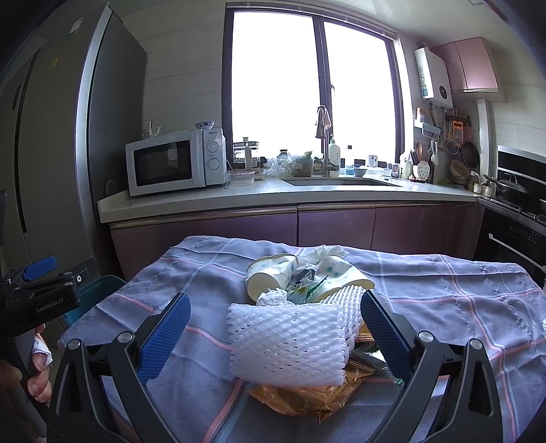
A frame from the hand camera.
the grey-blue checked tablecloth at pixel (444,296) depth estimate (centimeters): 26.2
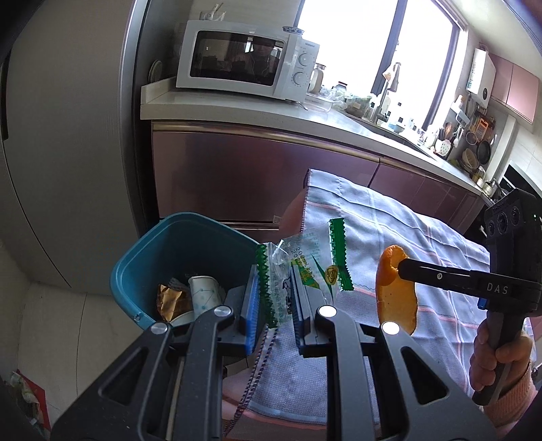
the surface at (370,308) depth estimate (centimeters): 21.1
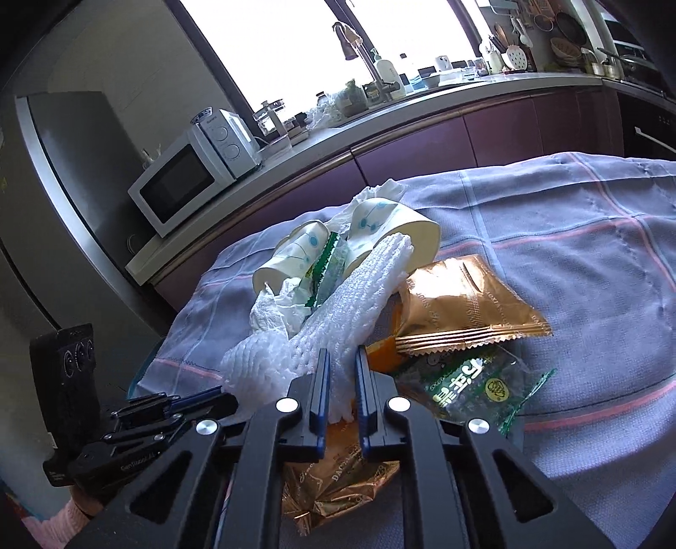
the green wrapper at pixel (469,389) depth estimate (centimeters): 10.5
